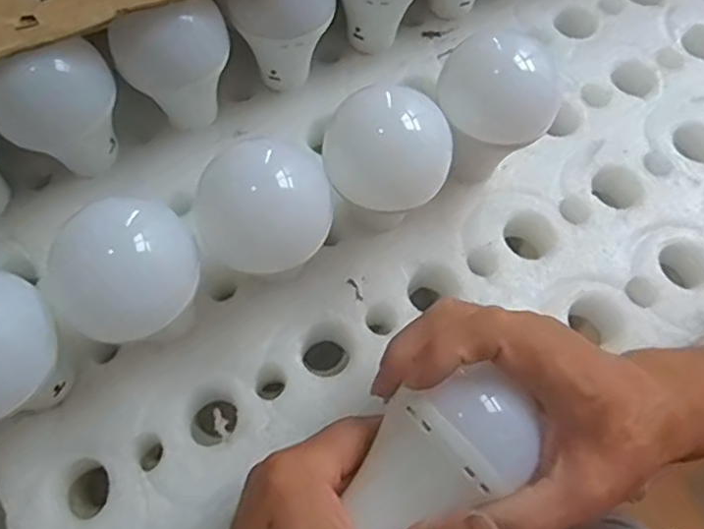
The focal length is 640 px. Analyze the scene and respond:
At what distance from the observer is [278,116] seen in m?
0.424

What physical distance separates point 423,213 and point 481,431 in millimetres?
151

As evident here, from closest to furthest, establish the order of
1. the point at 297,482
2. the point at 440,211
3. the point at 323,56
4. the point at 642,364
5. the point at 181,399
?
the point at 297,482
the point at 642,364
the point at 181,399
the point at 440,211
the point at 323,56

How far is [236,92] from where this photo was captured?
1.410 feet

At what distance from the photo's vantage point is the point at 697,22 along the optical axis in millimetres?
469

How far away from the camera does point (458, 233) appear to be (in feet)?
1.295

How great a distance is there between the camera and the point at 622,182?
0.415m

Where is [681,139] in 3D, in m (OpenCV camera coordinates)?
(0.221, -0.085, 0.431)

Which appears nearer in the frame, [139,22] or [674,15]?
[139,22]

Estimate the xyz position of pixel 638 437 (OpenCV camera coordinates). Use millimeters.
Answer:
(122, 72, 291)

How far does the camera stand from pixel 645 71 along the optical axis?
1.488ft

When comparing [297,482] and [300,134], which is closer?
[297,482]

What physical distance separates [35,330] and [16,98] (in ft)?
0.409

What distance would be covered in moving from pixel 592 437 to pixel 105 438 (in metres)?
0.234

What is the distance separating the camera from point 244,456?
34.0cm

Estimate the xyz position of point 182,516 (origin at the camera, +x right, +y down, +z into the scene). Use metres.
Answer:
(-0.082, 0.120, 0.328)

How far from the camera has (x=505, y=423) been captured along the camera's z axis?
0.286m

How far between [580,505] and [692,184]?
0.237m

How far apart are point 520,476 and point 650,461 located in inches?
2.33

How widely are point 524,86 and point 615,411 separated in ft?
0.537

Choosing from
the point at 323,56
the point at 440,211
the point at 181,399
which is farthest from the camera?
the point at 323,56

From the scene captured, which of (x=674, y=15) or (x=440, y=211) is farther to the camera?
(x=674, y=15)

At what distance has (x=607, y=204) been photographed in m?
0.409
